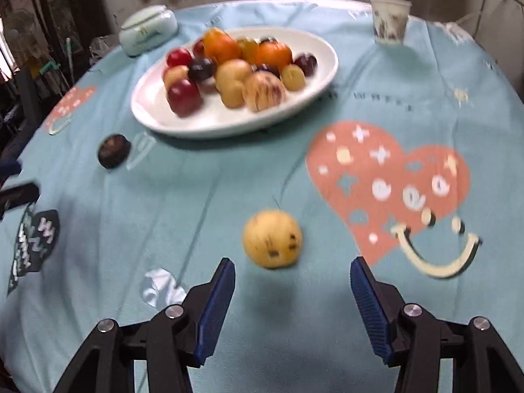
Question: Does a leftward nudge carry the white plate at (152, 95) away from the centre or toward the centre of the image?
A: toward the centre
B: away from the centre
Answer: B: away from the centre

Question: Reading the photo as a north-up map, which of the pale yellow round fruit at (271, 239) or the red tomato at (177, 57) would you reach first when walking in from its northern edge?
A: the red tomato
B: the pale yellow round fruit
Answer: A: the red tomato

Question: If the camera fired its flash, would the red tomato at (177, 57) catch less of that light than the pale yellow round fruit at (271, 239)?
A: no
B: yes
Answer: B: yes

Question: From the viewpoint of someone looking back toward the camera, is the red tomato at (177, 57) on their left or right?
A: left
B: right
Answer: B: right

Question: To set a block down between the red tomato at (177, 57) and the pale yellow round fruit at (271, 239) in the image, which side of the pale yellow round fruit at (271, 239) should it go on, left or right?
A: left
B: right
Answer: A: left

